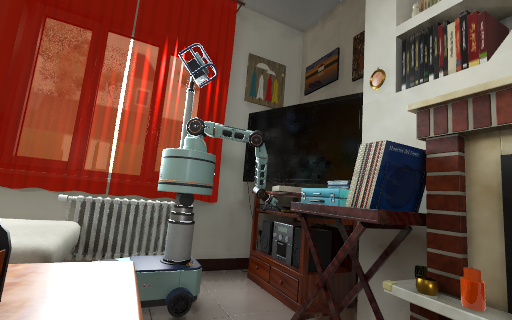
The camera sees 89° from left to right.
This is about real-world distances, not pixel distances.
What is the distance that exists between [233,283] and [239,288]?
0.11 meters

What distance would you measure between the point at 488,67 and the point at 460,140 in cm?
41.6

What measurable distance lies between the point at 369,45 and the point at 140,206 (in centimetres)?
198.8

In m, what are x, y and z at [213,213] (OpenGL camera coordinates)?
(-0.387, -0.487, -2.391)

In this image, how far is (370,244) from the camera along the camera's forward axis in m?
1.51

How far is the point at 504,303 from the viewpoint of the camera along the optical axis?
83.2 centimetres

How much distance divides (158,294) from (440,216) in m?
1.40

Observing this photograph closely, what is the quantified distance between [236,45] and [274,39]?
48.4 cm

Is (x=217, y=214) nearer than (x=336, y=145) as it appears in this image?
No

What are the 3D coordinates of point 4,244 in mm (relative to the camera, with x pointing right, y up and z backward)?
(-366, -123, -383)

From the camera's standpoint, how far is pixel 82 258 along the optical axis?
191.9cm

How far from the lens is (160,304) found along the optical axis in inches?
56.14

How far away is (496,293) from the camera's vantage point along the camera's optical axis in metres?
0.85

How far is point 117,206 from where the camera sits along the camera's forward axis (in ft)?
6.35

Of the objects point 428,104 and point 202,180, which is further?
point 202,180

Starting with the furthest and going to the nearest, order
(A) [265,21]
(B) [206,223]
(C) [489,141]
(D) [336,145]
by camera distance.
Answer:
(A) [265,21]
(B) [206,223]
(D) [336,145]
(C) [489,141]

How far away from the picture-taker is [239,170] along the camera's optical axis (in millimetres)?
2546

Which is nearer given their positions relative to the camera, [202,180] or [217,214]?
[202,180]

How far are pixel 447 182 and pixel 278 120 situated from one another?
1.50m

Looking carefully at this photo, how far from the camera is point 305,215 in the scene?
1.42 m

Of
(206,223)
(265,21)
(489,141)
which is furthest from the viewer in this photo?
(265,21)

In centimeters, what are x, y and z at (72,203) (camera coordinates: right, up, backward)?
(-134.2, -31.8, -192.2)

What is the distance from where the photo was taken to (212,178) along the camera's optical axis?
66.44 inches
